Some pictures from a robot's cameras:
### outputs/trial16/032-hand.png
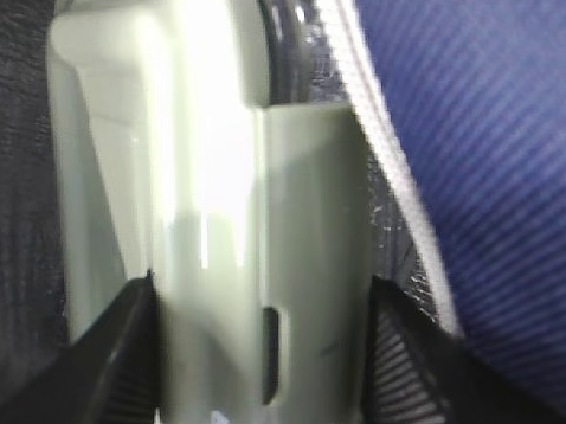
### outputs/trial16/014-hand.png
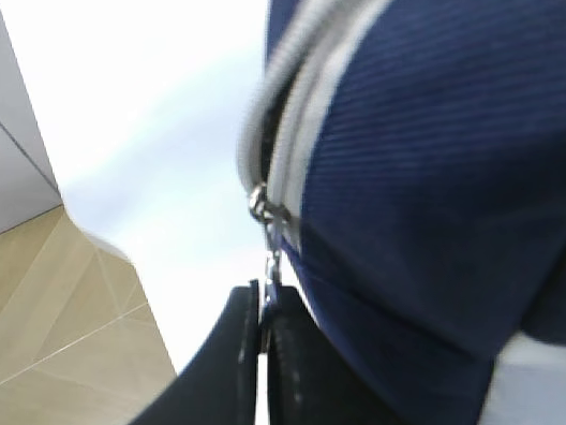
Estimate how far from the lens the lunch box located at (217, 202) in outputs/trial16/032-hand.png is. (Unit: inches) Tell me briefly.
Depth: 3.7 in.
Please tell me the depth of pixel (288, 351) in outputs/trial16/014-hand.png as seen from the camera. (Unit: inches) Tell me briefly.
3.5 in from the camera.
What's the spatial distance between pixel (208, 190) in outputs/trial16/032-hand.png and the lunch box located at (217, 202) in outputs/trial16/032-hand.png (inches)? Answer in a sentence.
It's about 0.1 in.
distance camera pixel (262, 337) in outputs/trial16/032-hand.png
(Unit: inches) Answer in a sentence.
It's about 3.7 in away.
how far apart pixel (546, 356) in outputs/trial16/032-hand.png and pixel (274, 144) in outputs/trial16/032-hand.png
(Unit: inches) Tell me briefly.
About 1.9 in.
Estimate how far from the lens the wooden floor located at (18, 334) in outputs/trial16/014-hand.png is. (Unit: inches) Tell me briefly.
45.0 in.
